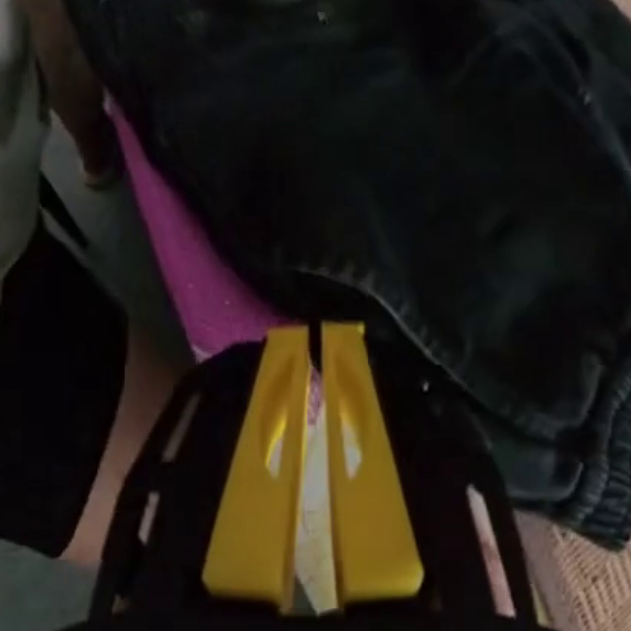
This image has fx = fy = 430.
the spot at pixel 250,224 distance from viewpoint: 30.8cm
the spot at pixel 557,128 distance from viewpoint: 35.3cm
the spot at pixel 172,166 distance from viewpoint: 33.2cm
the spot at pixel 558,221 distance from viewpoint: 33.8cm
the spot at pixel 601,561 distance from viewpoint: 29.7cm
the spot at pixel 567,297 distance from viewpoint: 32.1cm
